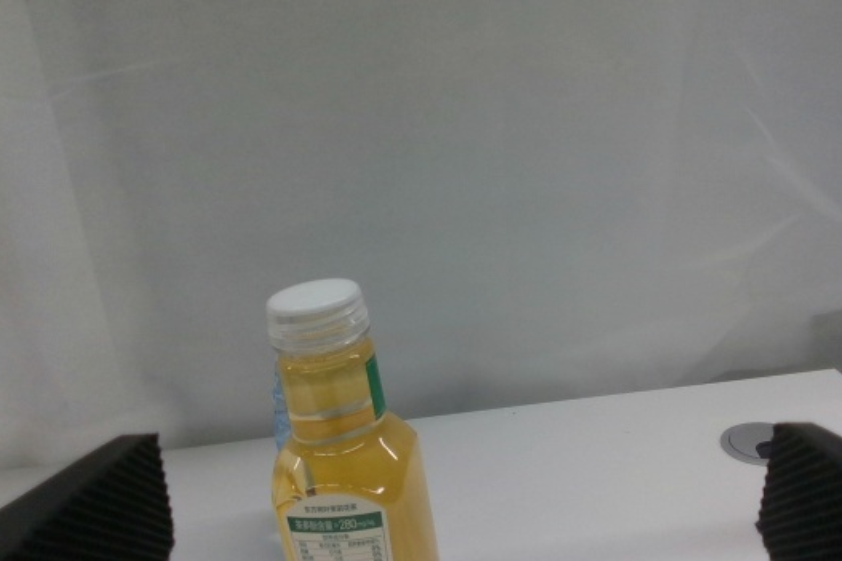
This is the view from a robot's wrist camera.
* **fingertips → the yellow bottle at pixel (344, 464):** 7in
